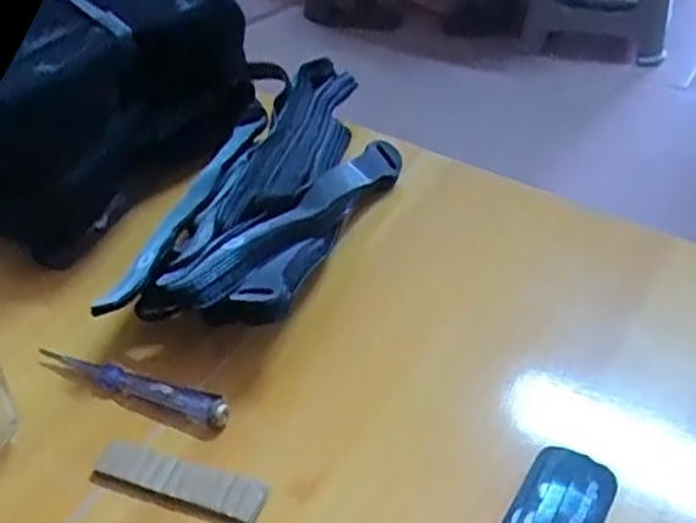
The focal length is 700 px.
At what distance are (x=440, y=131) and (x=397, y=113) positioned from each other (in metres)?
0.09

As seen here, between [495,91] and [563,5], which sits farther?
[563,5]

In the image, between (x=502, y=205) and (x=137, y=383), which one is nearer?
(x=137, y=383)

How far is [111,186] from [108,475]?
8.14 inches

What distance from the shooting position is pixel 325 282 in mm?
428

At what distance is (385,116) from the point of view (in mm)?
1373

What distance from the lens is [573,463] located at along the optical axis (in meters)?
0.33

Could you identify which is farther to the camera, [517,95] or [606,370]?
[517,95]

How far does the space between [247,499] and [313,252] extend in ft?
0.46

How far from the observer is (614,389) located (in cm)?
48.6

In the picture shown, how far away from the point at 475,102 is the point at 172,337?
0.95 metres

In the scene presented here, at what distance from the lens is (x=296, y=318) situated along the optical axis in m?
0.41

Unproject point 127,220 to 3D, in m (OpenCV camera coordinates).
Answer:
(-0.151, -0.028, 0.481)

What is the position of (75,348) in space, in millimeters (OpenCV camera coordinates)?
(-154, 49, 398)

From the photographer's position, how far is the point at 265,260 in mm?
384

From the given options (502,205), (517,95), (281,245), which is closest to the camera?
(281,245)

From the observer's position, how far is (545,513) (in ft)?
1.02

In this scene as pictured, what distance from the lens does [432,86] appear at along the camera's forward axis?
1.25 metres

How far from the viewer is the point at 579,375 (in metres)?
0.50

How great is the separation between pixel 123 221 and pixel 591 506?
340 mm

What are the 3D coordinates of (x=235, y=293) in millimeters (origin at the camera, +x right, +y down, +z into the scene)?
(-58, 16, 359)

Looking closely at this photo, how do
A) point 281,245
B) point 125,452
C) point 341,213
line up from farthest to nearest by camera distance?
1. point 341,213
2. point 281,245
3. point 125,452

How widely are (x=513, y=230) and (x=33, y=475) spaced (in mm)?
329
